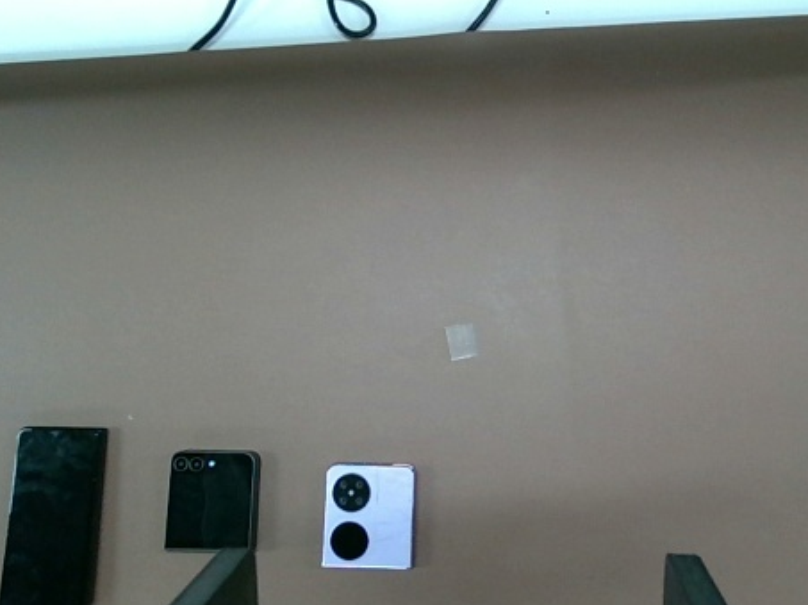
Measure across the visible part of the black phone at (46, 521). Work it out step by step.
Real span ≈ 7.4 cm
Endpoints: (9, 518), (98, 526)
Span in the image = sqrt((98 - 9)^2 + (526 - 518)^2) = 89 px
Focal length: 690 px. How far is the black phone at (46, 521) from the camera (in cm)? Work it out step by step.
Depth = focal length * real span / span in the image = 690 * 7.4 / 89 = 57.4 cm
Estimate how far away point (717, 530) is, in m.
0.59
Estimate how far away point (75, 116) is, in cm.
62.4
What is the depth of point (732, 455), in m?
0.60
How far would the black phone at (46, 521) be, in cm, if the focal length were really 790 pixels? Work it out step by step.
Depth = focal length * real span / span in the image = 790 * 7.4 / 89 = 65.7 cm
